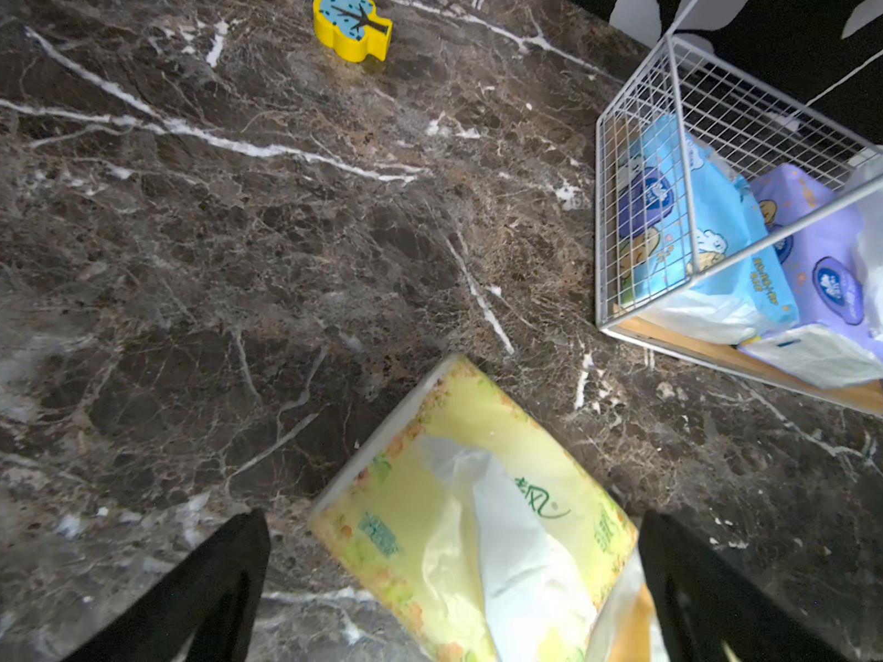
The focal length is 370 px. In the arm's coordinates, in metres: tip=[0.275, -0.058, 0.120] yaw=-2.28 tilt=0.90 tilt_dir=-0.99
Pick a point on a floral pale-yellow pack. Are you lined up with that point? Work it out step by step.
Floral pale-yellow pack: pixel (473, 504)
Where the gripper would land if lowered straight down: (414, 515)
Error right in the image ≈ 0.022 m
Error up in the image ≈ 0.003 m
Image right, in the arm's axes = (cos(yaw), sin(yaw)) = (cos(-2.28), sin(-2.28)) = (-0.651, -0.759)
Image up, in the arm's axes = (-sin(yaw), cos(yaw)) = (0.759, -0.651)
Move = error right × image right + error up × image up = 0.022 × (-0.651, -0.759) + 0.003 × (0.759, -0.651) = (-0.012, -0.019) m
New position = tip + move = (0.275, -0.058) + (-0.012, -0.019) = (0.263, -0.077) m
Length of the move = √((-0.012)² + (-0.019)²) = 0.022 m
Lined up (within 0.02 m)? 0.022 ≥ 0.02, so no
